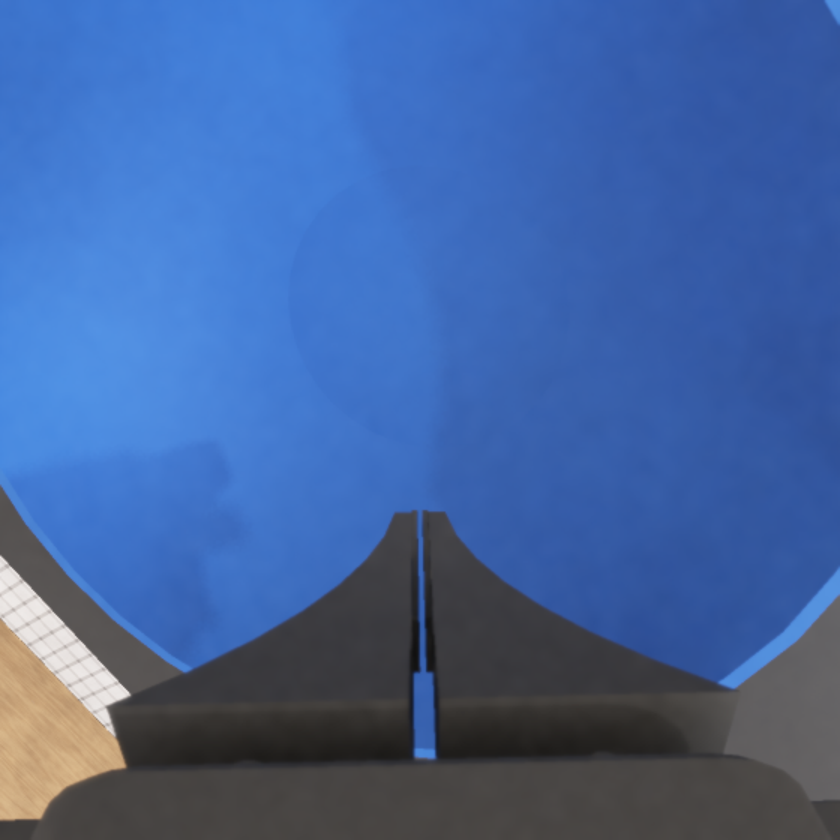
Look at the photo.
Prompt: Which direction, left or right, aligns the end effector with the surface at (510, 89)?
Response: Right, as far as I can tell.

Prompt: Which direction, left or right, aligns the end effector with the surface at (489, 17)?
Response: Right, as far as I can tell.

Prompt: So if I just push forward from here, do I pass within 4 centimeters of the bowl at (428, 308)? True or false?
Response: true

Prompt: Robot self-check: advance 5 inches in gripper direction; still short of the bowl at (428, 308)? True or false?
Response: false

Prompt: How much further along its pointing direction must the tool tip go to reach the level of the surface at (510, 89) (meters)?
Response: 0.053 meters or so.

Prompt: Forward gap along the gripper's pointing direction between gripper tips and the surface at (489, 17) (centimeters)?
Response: That'd be 4.6 centimeters.

